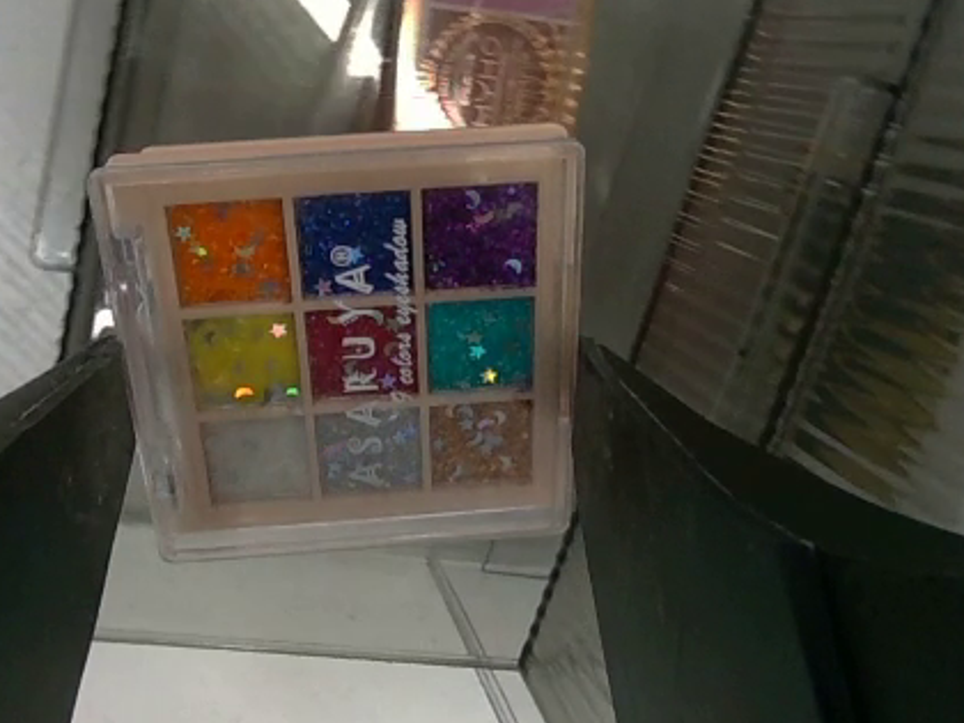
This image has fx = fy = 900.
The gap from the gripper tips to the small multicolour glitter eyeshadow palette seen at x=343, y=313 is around 1.6 centimetres.
